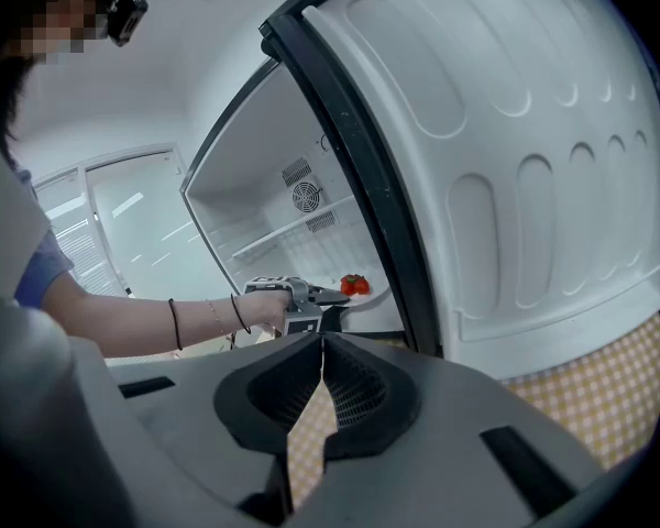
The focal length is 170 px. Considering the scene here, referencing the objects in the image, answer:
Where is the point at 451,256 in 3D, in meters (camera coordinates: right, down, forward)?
(0.098, -0.005, 0.119)

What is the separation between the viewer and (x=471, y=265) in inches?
4.55

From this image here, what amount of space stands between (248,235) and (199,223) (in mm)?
137

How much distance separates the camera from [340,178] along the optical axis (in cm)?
35.5

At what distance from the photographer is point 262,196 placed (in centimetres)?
46.6

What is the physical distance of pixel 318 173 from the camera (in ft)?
1.21

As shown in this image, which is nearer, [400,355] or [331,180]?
[400,355]

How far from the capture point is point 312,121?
262 millimetres

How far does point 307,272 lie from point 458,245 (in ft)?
1.57

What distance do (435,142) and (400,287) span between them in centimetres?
13.2

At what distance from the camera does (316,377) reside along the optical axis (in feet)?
0.32

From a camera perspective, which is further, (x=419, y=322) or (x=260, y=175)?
(x=260, y=175)

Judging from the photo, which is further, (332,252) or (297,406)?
(332,252)

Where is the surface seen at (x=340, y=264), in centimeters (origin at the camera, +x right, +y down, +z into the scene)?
(3.1, 0.2, 48.4)

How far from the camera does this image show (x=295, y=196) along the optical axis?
1.394 feet

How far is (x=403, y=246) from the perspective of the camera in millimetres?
136

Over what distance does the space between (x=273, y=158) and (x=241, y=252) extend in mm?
250
